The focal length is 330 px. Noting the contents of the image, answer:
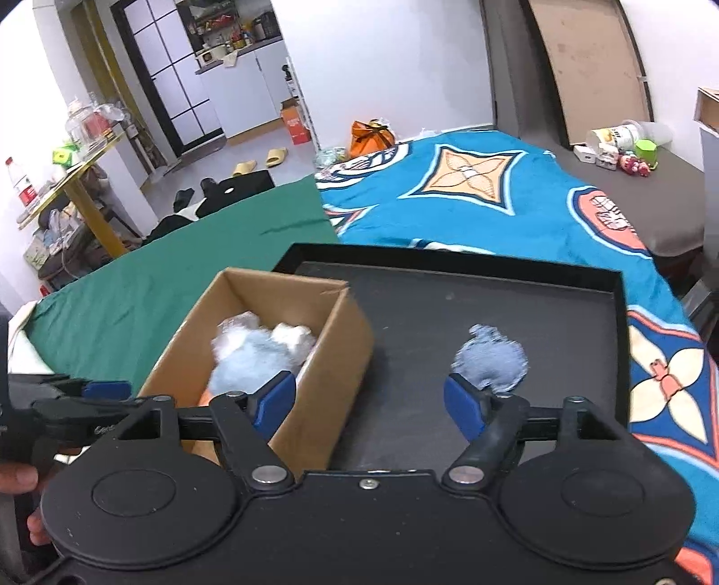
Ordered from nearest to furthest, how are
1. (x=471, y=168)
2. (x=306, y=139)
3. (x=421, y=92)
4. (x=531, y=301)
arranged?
(x=531, y=301), (x=471, y=168), (x=421, y=92), (x=306, y=139)

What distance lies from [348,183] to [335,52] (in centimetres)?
104.1

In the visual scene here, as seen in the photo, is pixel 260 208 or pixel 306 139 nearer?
pixel 260 208

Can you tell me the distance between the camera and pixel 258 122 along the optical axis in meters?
2.38

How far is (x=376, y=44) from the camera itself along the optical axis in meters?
1.17

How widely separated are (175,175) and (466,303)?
302.9 centimetres

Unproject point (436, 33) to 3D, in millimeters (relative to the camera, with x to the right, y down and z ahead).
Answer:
(306, -1193, 1151)

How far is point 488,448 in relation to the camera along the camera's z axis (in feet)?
0.21

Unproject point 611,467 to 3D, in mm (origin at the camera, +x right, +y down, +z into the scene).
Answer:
(50, 35, 49)

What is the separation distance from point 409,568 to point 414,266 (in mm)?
363

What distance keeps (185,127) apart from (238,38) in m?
1.07

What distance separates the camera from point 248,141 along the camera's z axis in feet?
7.91

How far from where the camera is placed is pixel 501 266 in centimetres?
33.6

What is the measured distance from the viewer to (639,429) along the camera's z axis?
0.21 meters

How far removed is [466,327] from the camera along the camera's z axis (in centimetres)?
32.4

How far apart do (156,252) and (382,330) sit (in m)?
0.58

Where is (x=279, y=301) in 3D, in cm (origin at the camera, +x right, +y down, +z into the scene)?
(-8.8, 0.5, 32.3)

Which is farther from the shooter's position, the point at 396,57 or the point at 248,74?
the point at 248,74

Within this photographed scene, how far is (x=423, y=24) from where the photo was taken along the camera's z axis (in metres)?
1.11

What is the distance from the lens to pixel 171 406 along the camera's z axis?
0.08 m

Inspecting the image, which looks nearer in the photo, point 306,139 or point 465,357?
point 465,357

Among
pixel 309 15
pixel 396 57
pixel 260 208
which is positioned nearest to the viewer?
pixel 260 208

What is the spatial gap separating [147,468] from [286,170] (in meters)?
1.94
